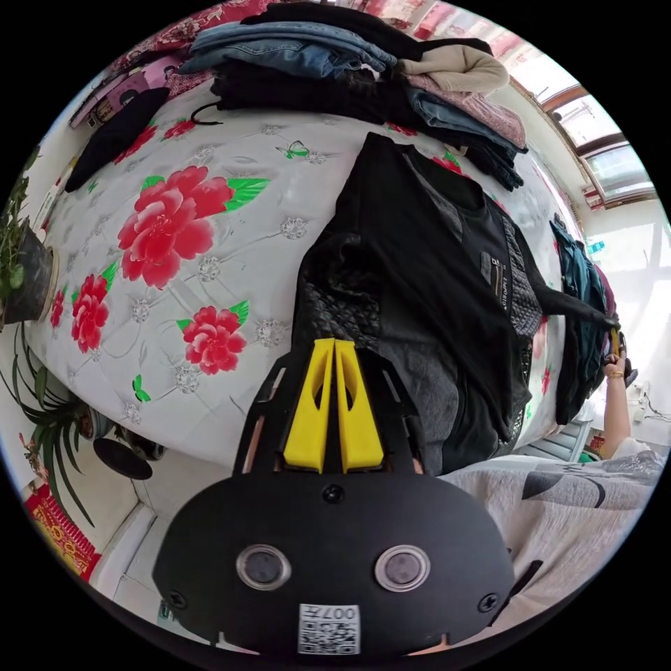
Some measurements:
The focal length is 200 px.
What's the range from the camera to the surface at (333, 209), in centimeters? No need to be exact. 22 centimeters
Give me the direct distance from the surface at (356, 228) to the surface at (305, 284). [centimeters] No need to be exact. 8 centimeters
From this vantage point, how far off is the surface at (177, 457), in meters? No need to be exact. 0.18 meters
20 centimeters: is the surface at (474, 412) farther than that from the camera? Yes
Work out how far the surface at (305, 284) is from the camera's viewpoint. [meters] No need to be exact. 0.18 meters
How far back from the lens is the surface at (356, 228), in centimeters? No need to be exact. 19 centimeters
